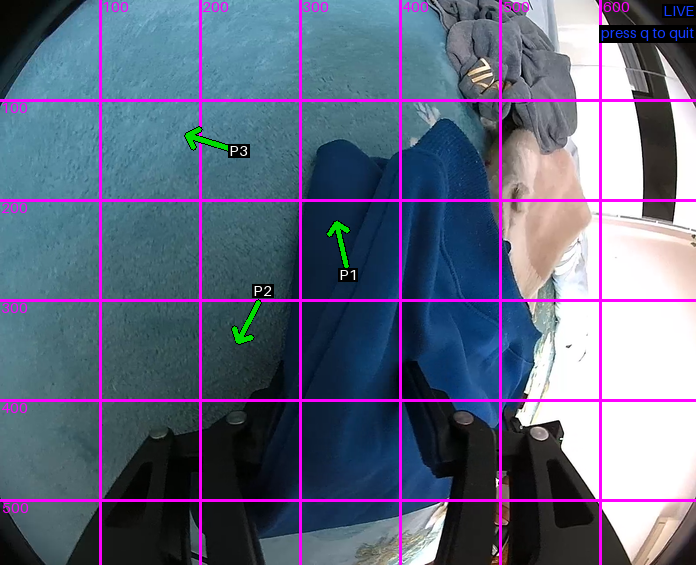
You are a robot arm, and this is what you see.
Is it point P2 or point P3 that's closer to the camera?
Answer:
Point P3
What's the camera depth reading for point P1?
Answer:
11.8 cm
